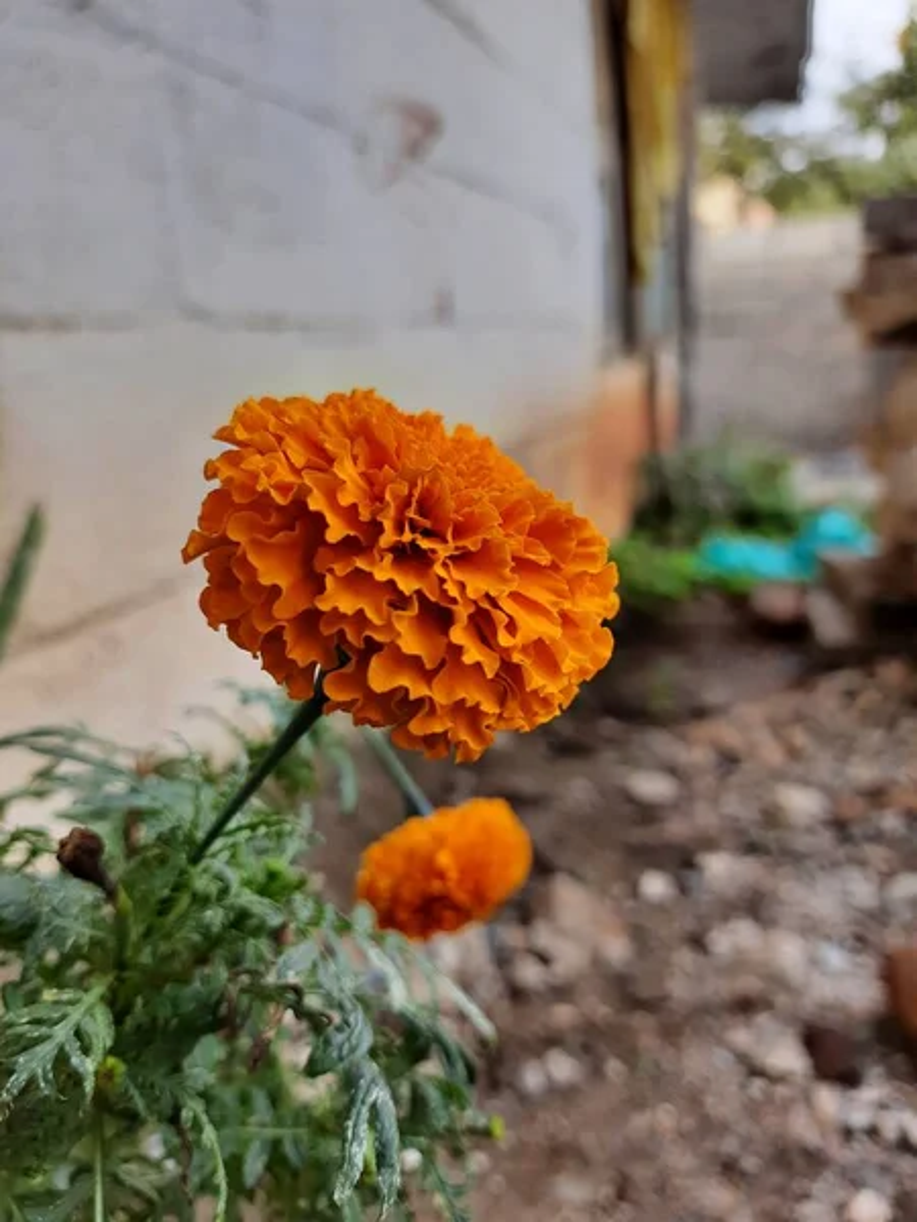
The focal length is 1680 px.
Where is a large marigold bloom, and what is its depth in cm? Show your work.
Pixel: (400, 571)
Edges: (204, 469), (591, 673)
Apparent span = sqrt((591 - 204)^2 + (673 - 469)^2) = 437 px
True span: about 7.9 cm
Distance = focal length * true span / apparent span = 1680 * 7.9 / 437 = 30.4 cm
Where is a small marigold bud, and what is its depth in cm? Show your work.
Pixel: (445, 868)
Edges: (363, 901), (526, 834)
Apparent span = sqrt((526 - 363)^2 + (901 - 834)^2) = 176 px
True span: about 4.1 cm
Distance = focal length * true span / apparent span = 1680 * 4.1 / 176 = 39.1 cm
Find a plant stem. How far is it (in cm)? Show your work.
Pixel: (265, 768)
Edges: (192, 864), (322, 689)
Apparent span = sqrt((322 - 192)^2 + (864 - 689)^2) = 218 px
True span: about 4.1 cm
Distance = focal length * true span / apparent span = 1680 * 4.1 / 218 = 31.6 cm
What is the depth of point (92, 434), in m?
0.47
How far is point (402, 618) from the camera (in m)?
0.30
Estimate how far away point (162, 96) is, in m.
0.49
